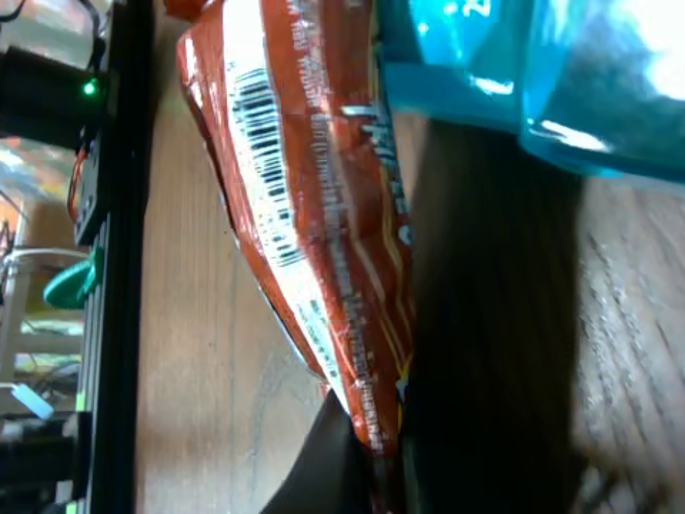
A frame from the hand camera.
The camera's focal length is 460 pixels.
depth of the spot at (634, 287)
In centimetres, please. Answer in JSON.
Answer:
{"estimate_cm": 7}
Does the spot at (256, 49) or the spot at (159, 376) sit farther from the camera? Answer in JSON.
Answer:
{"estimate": "spot at (159, 376)"}
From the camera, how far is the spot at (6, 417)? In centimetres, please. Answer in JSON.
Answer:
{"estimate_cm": 116}
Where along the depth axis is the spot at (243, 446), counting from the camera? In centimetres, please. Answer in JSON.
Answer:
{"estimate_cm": 16}
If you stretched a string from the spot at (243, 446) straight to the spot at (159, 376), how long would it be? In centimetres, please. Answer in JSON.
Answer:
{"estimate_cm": 10}
